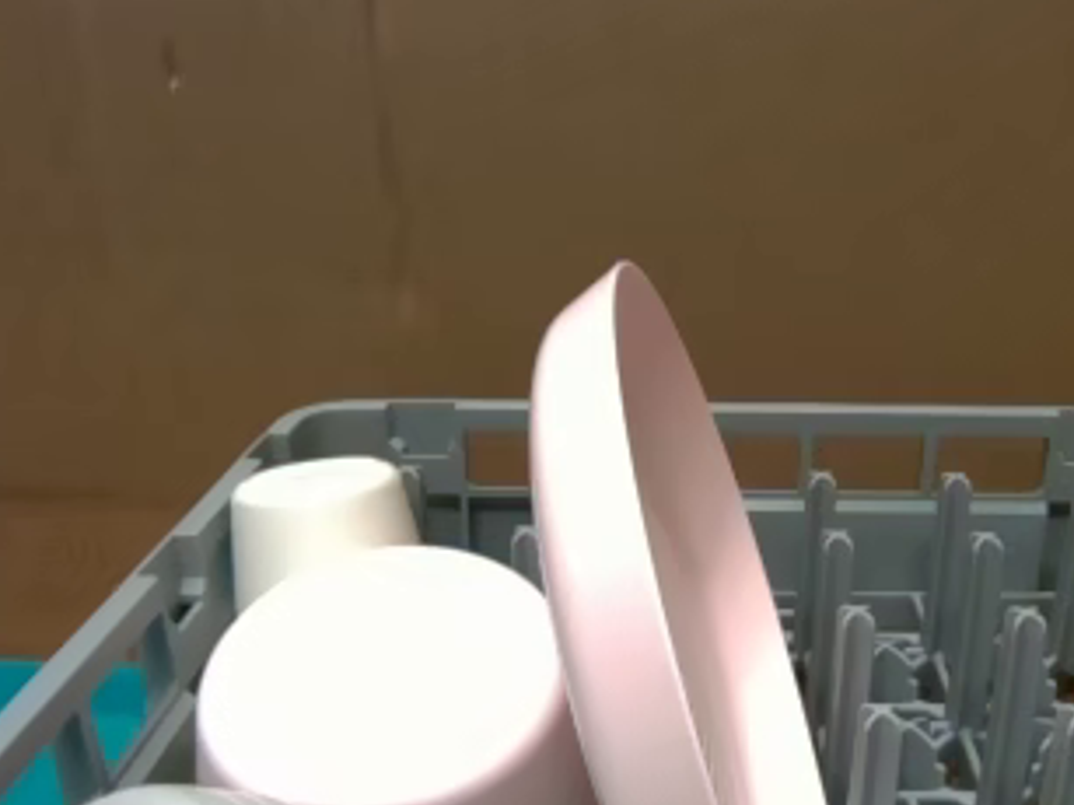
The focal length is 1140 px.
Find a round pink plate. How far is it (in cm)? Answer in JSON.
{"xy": [743, 736], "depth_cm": 33.1}
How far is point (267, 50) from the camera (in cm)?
53.8
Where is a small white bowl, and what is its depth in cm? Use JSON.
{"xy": [379, 694], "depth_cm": 29.1}
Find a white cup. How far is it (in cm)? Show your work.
Location: (316, 512)
Endpoints: (233, 548), (399, 482)
Size in pixels = √((399 - 233)² + (548 - 482)²) = 179 px
Real size ≈ 5.8 cm
Distance = focal length × real size / size in pixels = 1140 × 5.8 / 179 = 36.9 cm
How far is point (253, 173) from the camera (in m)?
0.564
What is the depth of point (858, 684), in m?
0.348
